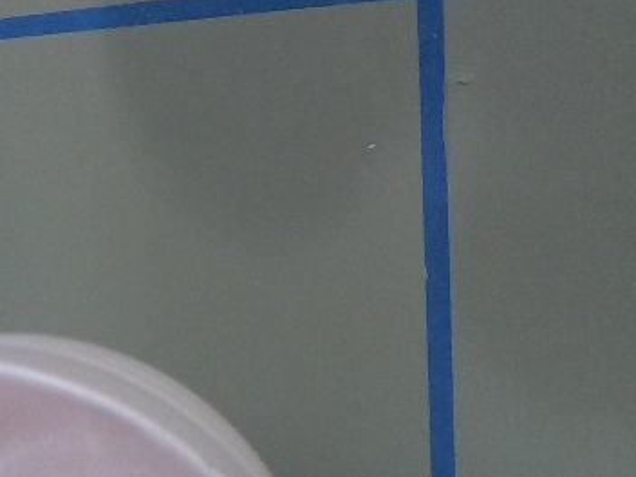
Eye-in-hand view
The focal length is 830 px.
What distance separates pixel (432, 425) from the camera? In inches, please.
13.8 in, roughly.

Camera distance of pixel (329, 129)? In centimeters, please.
34.2 cm, roughly.

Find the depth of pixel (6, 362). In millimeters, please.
It's 174 mm away.

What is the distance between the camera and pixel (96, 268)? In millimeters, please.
Its depth is about 394 mm.

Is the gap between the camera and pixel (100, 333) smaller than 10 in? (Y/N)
N

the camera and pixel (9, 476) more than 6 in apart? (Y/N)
Y

